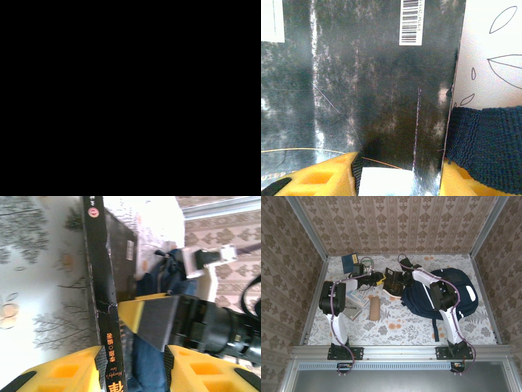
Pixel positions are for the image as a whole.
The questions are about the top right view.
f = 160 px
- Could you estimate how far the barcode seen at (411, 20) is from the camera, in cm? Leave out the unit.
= 6.9
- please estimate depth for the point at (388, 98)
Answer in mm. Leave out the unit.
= 81
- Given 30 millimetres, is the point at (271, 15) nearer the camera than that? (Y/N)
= N
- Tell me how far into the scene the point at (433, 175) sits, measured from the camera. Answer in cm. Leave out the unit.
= 7.8
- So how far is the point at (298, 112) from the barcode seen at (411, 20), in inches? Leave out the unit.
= 3.2
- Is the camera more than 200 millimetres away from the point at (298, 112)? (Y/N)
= N
